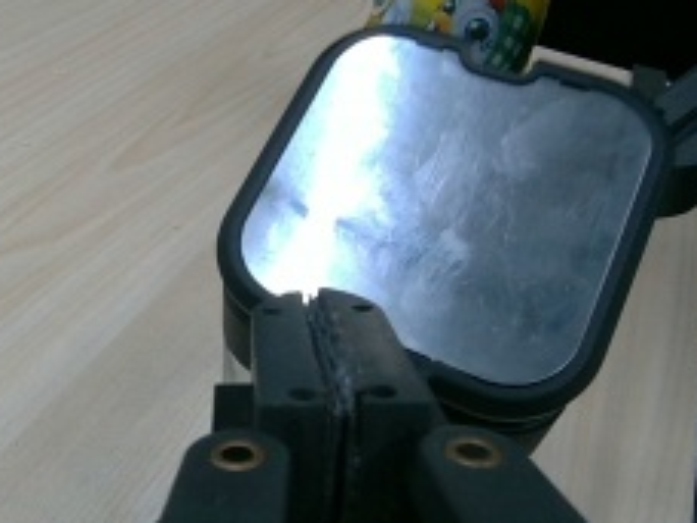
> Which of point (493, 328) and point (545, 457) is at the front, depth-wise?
point (493, 328)
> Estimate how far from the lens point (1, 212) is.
26.2 cm
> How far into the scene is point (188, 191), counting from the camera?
29.3 cm
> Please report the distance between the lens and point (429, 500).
6.9 cm
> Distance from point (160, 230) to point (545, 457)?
16.8 cm
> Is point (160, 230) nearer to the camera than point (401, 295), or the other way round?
point (401, 295)
